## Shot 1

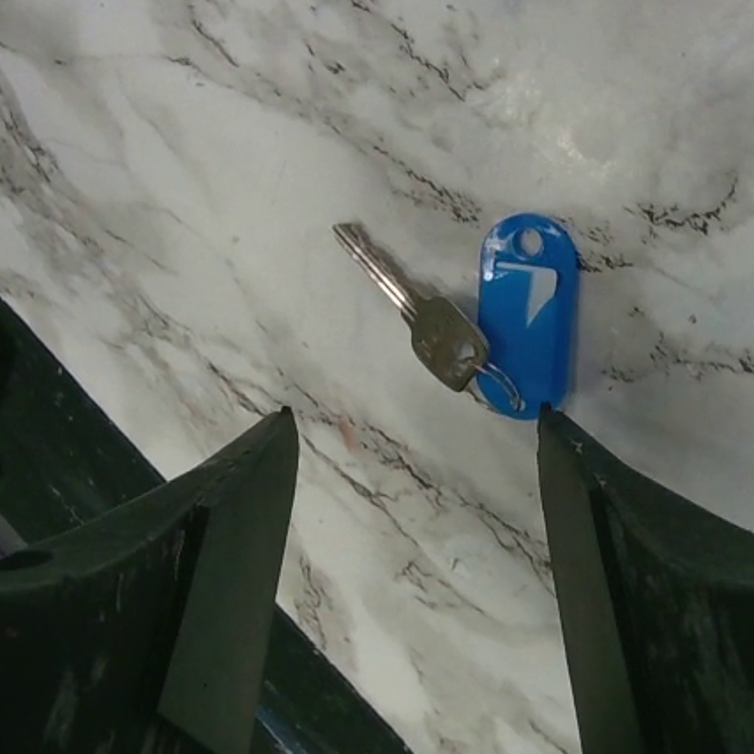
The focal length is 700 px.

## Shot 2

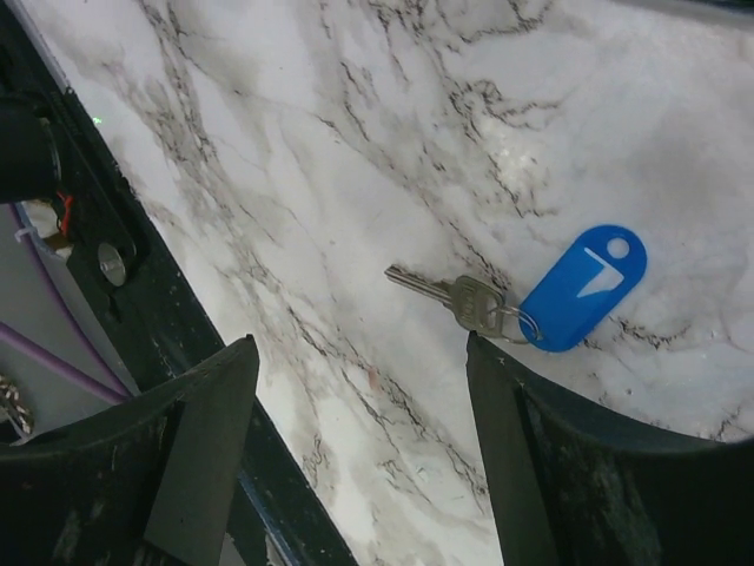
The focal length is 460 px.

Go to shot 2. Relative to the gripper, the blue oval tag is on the right.
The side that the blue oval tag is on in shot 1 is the right.
